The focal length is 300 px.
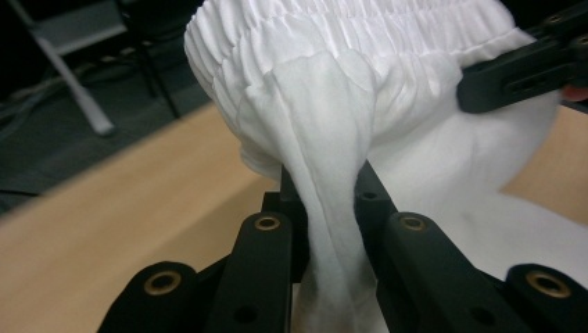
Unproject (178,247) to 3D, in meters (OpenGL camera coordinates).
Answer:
(-0.114, -0.080, -0.296)

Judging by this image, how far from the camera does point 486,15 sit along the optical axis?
130mm

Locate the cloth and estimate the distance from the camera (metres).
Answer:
[326, 172], 0.089 metres

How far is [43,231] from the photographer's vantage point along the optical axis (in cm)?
32.6

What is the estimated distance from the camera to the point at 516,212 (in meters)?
0.280

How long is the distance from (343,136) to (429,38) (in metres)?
0.083

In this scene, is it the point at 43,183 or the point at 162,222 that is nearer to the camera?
the point at 162,222

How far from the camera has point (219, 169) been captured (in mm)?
360

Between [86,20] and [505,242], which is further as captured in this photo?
[86,20]

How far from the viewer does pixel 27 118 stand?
157.6cm

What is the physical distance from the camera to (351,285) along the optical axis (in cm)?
8.5

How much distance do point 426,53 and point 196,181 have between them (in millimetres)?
286

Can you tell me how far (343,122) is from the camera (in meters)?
0.091

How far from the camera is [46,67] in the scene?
161.9 centimetres

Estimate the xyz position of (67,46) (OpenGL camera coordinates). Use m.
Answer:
(-1.072, 0.569, -1.410)

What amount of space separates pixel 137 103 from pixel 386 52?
1.681m

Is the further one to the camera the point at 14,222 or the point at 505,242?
the point at 14,222

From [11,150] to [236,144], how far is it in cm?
161.5
